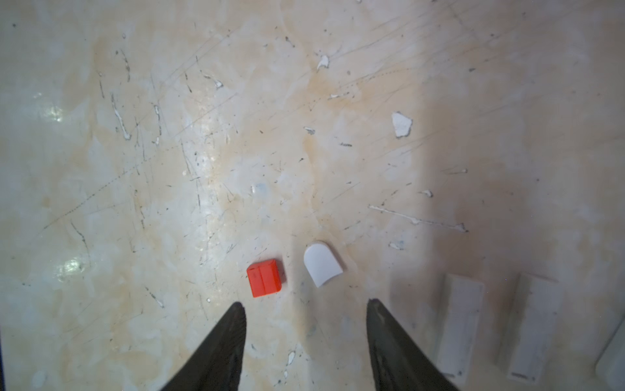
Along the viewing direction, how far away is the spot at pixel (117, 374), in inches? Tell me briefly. The spot at pixel (117, 374) sits 5.6in from the camera.
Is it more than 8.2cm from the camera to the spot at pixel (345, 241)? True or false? true
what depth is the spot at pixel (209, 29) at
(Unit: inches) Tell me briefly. From the viewpoint of this photo, the spot at pixel (209, 29) is 5.0in away.
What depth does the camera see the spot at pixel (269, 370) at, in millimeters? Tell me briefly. The camera sees the spot at pixel (269, 370) at a depth of 138mm.
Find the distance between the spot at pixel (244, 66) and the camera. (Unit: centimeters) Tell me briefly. The spot at pixel (244, 66) is at a depth of 12.8cm.
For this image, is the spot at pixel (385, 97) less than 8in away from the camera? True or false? true
